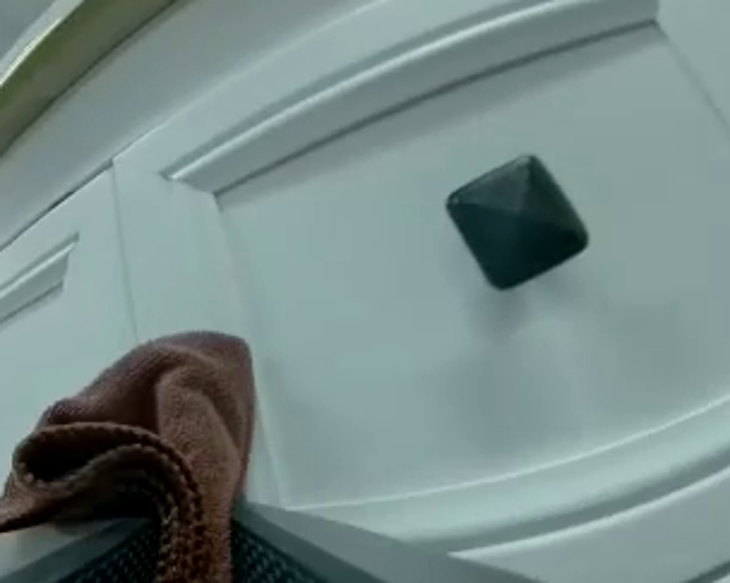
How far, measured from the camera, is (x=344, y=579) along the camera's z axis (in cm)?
6.2

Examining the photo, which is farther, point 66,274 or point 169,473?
point 66,274

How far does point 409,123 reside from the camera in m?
0.135

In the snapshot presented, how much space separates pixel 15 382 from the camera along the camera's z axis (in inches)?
5.58

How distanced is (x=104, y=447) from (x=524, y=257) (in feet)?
0.404

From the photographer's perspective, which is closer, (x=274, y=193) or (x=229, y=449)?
(x=229, y=449)

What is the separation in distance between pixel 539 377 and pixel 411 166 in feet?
0.259

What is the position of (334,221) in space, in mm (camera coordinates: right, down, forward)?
(-10, -25, 132)

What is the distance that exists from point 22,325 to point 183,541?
0.591ft

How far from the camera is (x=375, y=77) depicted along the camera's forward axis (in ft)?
0.436

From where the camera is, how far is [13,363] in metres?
0.145

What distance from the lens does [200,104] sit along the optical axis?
144 mm

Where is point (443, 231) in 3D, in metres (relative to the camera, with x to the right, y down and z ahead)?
(0.026, -0.019, 0.127)

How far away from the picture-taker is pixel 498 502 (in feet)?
0.338

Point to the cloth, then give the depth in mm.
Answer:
(159, 514), 75 mm

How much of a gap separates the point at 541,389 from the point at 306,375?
0.074 metres

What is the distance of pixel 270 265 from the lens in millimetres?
132

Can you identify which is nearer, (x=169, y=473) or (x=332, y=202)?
(x=169, y=473)
